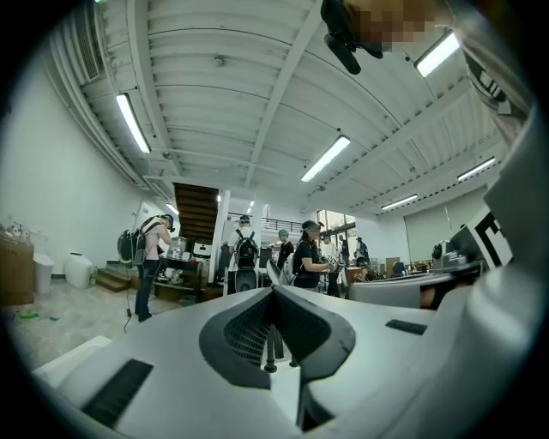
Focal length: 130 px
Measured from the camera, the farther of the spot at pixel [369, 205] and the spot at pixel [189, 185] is the spot at pixel [369, 205].
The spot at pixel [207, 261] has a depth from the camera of 2.79m.
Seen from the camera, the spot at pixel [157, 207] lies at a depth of 3.62m.
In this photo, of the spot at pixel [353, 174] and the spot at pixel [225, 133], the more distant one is the spot at pixel [353, 174].
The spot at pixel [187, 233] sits 4.00m from the camera.
